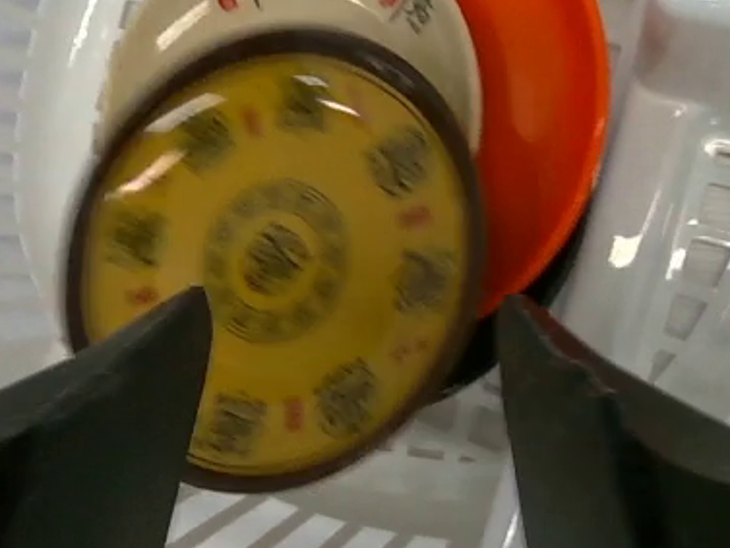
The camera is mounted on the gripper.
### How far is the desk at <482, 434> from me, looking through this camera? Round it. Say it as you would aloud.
not in view

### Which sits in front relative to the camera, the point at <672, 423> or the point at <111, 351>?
the point at <672, 423>

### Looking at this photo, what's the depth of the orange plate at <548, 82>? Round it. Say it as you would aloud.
twenty-three centimetres

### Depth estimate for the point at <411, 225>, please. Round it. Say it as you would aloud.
twenty-two centimetres

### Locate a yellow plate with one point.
<277, 264>

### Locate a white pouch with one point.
not in the image

